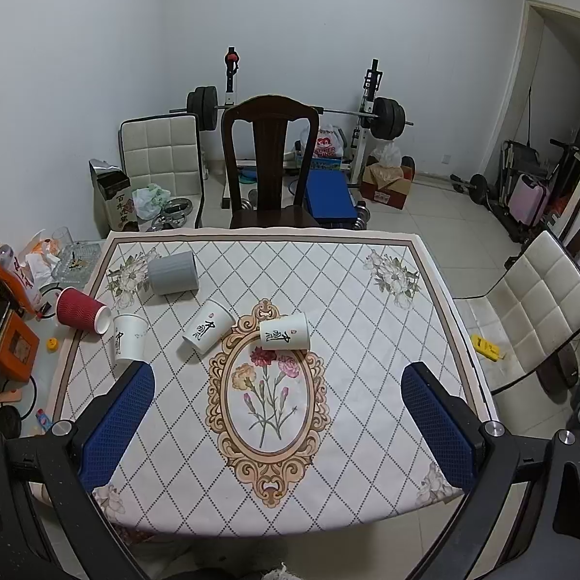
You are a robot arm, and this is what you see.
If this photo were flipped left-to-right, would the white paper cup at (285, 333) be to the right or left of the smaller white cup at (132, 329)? left
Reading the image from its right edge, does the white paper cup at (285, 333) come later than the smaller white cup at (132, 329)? no
